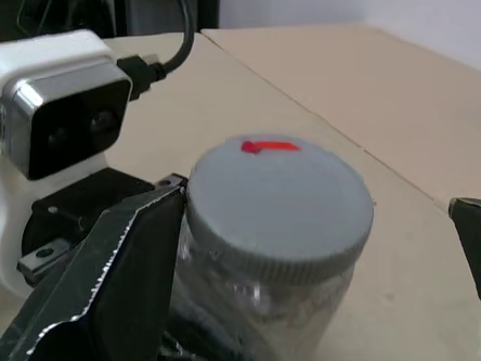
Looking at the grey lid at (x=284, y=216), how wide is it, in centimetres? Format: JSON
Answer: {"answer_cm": 4.5}
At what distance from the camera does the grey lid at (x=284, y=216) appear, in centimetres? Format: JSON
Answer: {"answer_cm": 10.1}
